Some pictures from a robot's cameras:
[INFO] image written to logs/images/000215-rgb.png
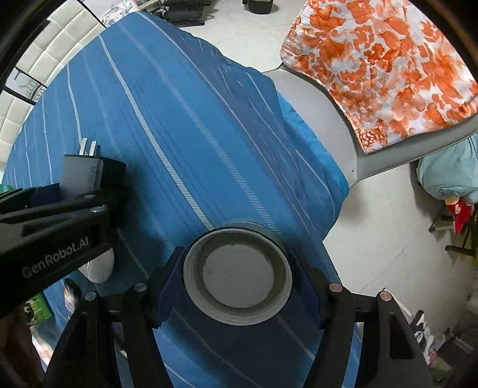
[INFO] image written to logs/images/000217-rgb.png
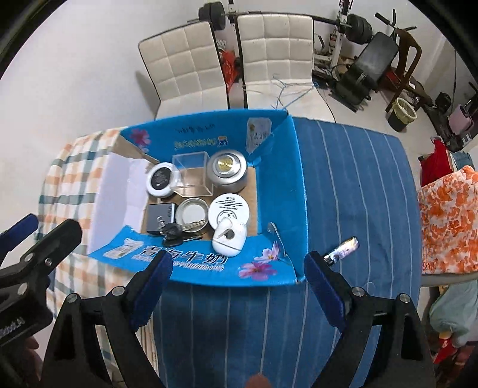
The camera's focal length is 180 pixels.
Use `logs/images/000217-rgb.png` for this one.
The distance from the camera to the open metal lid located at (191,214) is 321 mm.
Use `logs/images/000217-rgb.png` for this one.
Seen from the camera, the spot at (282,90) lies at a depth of 820 mm.
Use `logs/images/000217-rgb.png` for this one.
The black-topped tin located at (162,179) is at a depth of 339 mm.
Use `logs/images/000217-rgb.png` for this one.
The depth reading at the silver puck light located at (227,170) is 298 mm.
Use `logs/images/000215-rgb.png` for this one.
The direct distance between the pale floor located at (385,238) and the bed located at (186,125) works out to 1156 mm.
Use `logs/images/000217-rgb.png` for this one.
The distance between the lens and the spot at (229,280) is 203 mm.
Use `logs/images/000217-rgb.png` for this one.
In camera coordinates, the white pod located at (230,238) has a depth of 256 mm.
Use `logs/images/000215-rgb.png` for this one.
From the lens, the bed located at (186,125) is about 123 mm away.
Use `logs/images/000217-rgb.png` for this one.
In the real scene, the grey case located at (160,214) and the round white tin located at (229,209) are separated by 129 mm, point to point.
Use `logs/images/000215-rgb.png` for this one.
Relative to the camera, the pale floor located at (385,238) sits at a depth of 799 mm.
